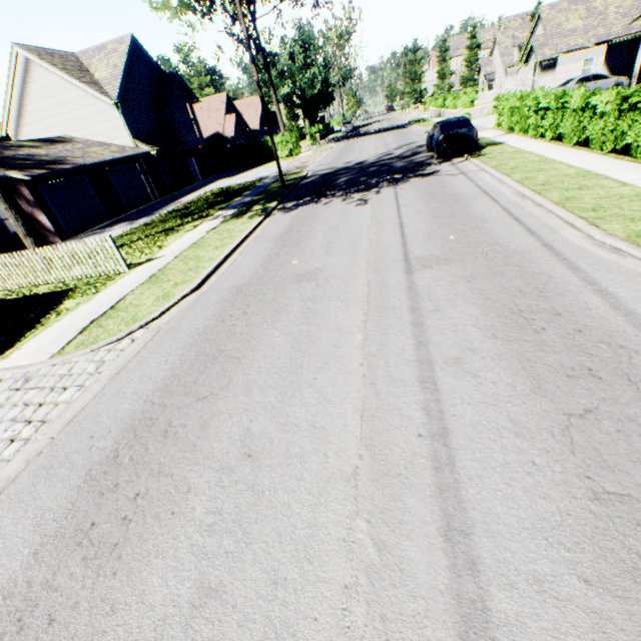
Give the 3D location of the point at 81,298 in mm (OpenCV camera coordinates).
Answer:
(-7080, -638, 9500)

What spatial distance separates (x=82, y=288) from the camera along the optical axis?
33.3 ft

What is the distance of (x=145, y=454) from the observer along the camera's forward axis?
3969 mm

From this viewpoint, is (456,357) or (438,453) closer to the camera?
(438,453)

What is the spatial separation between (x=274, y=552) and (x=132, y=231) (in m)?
18.2

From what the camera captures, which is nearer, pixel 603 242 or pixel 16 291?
pixel 603 242

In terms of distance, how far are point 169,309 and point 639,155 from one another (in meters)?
13.7

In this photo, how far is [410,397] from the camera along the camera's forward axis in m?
3.88

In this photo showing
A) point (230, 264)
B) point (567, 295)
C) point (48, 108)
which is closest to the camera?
point (567, 295)

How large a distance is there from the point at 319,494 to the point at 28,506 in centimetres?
341

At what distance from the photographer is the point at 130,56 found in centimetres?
2523

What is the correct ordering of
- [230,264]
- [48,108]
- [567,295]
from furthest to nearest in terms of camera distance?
[48,108], [230,264], [567,295]

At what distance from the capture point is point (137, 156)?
25.0 meters

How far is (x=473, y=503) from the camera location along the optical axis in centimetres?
277

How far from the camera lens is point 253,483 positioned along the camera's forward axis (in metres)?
3.35

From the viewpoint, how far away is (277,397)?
14.3 feet

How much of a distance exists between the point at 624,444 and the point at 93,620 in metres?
4.82

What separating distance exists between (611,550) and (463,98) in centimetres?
3798

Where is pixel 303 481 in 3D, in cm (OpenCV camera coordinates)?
(-17, 163, 326)

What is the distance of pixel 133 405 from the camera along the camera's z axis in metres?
4.82

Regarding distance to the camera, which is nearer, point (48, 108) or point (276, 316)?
point (276, 316)

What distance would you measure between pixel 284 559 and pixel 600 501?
263 centimetres

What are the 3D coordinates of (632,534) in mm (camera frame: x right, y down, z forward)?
(2312, 1585, 2375)
